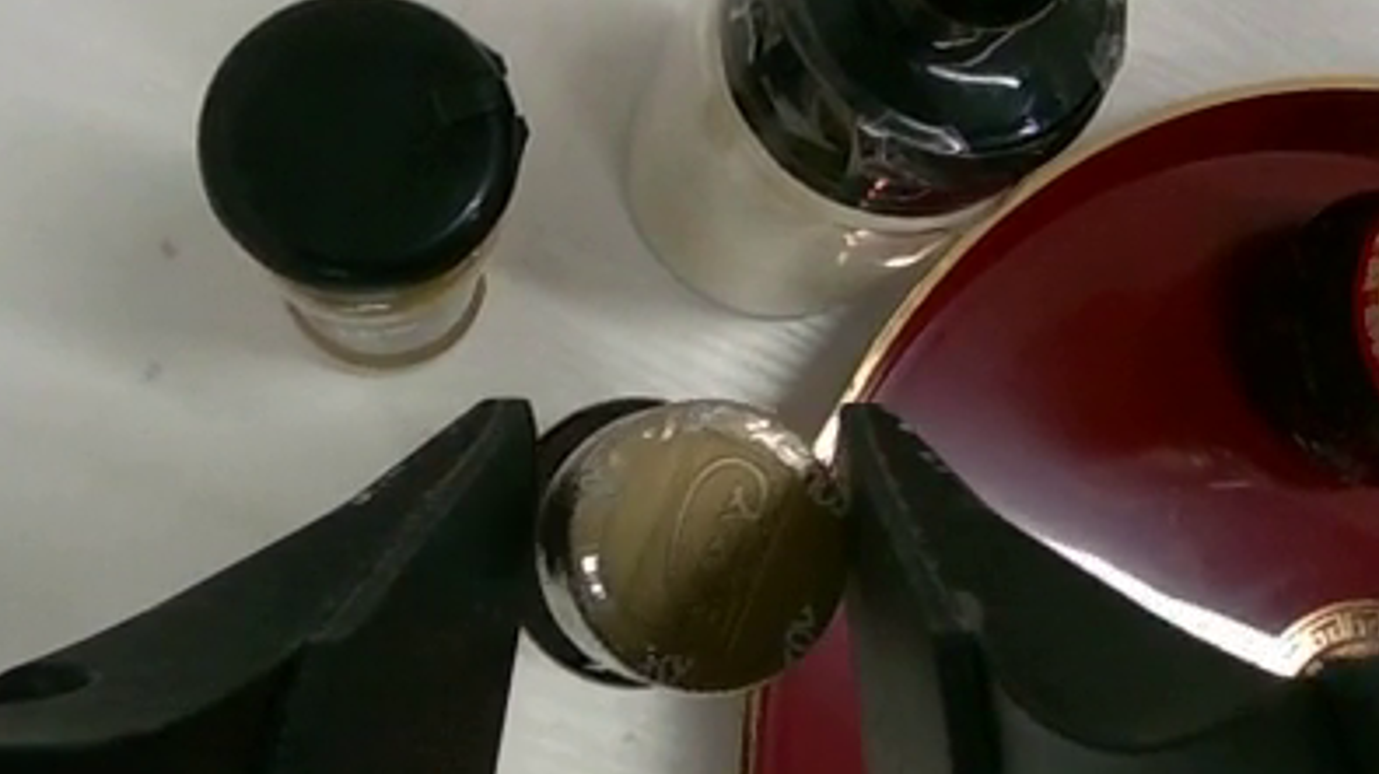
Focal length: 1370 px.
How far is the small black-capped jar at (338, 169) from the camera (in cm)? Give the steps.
Physical span ≈ 4.0 cm
Opposite edges: (200, 131), (503, 216)
Span in the image = sqrt((503 - 200)^2 + (216 - 131)^2) = 315 px
Depth = focal length * physical span / span in the image = 1370 * 4.0 / 315 = 17.4 cm
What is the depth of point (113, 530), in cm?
25.8
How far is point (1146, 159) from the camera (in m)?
0.303
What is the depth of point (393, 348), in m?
0.247
